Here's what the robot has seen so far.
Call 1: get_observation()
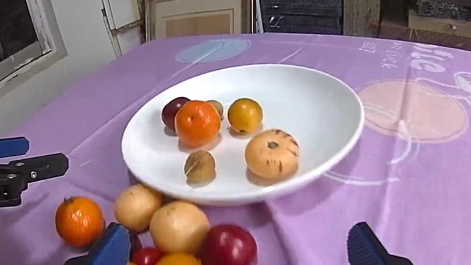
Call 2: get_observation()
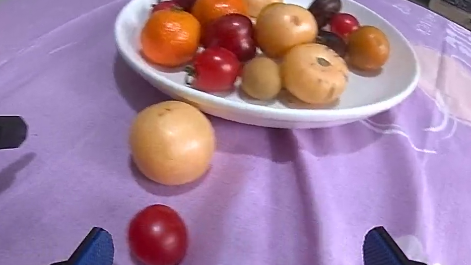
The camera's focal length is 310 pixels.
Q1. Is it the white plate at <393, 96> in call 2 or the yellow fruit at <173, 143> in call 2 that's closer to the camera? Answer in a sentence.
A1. Of the white plate at <393, 96> in call 2 and the yellow fruit at <173, 143> in call 2, the camera is closer to the yellow fruit.

